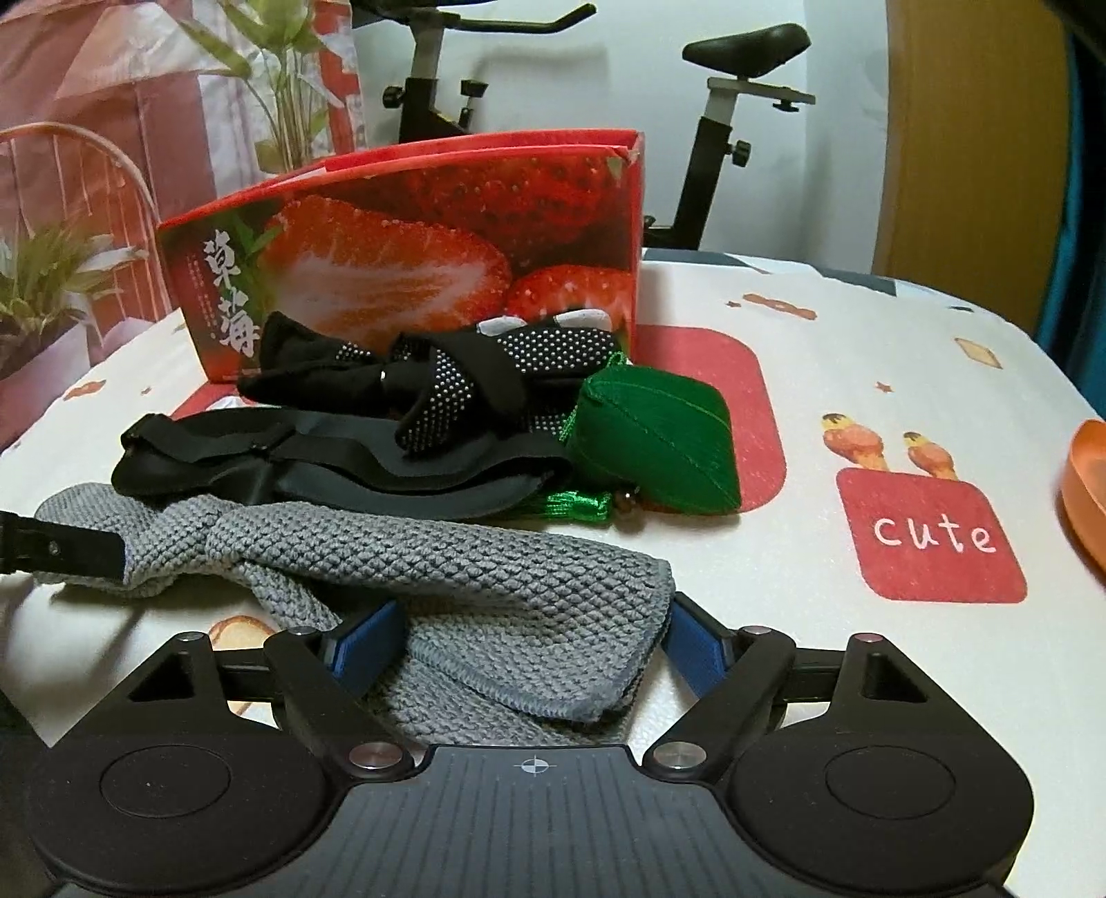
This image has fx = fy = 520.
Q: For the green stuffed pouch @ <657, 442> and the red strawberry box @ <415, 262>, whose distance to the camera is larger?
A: The red strawberry box is farther.
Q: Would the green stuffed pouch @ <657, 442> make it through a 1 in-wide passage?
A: no
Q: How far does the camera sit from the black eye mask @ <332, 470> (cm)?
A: Roughly 19.0 cm.
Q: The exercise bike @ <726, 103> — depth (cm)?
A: Its depth is about 67.8 cm.
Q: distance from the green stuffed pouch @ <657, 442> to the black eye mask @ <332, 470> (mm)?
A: Straight line: 121 mm.
